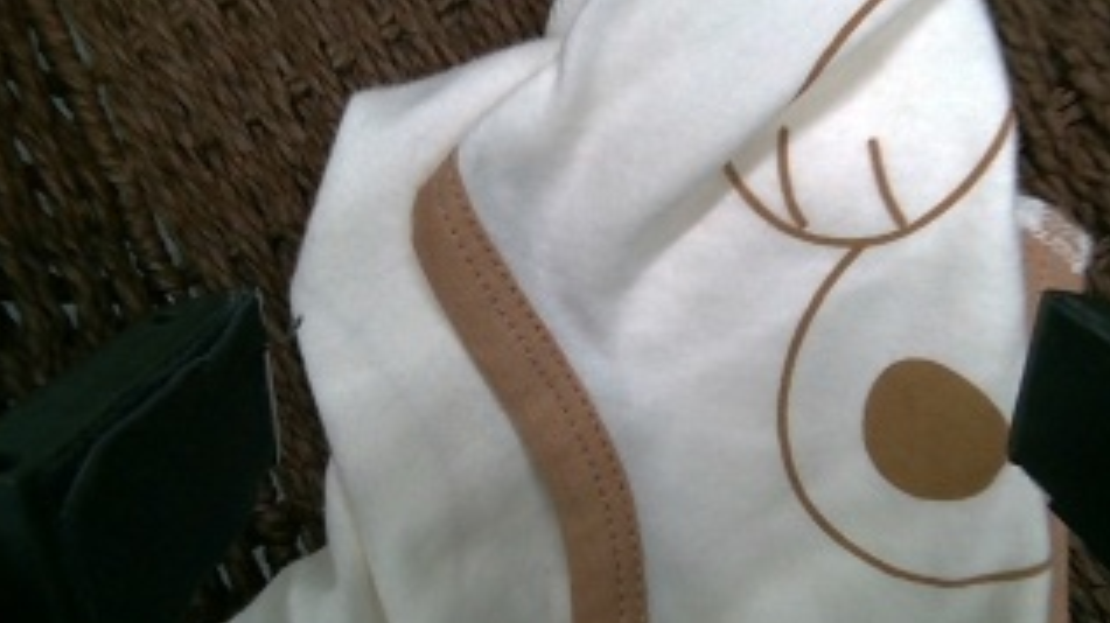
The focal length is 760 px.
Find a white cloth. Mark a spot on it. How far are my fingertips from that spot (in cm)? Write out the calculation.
Where the fingertips would meet: at (660, 348), depth ~ 11.2 cm
White cloth: at (674, 358), depth ~ 11.9 cm
Forward = object depth - fingertip depth = 11.9 - 11.2 = 0.7 cm
Right of the fingertips ~ 0.3 cm
Down from the fingertips ~ 0.2 cm
Straight-line distance = sqrt(forward**2 + right**2 + down**2) = sqrt(0.7**2 + 0.3**2 + 0.2**2) = 0.8 cm
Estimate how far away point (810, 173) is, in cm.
11.2
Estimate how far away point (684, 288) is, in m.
0.118
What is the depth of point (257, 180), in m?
0.149
